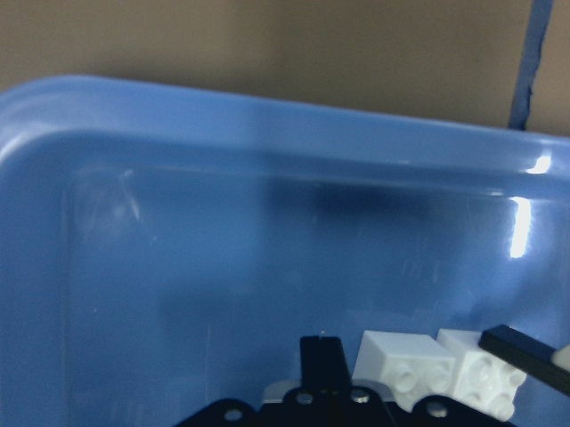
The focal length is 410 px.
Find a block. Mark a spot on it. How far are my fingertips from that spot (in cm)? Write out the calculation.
Where the fingertips would meet: at (319, 363), depth ≈ 16.0 cm
Block: at (408, 362), depth ≈ 15.8 cm
Forward = object depth - fingertip depth = 15.8 - 16.0 = -0.2 cm
Right of the fingertips ≈ 3.4 cm
Down from the fingertips ≈ -0.1 cm
Straight-line distance = sqrt(forward^2 + right^2 + down^2) = sqrt((-0.2)^2 + 3.4^2 + (-0.1)^2) = 3.4 cm
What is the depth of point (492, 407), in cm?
17.4
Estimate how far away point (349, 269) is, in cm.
16.4
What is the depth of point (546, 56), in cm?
16.8
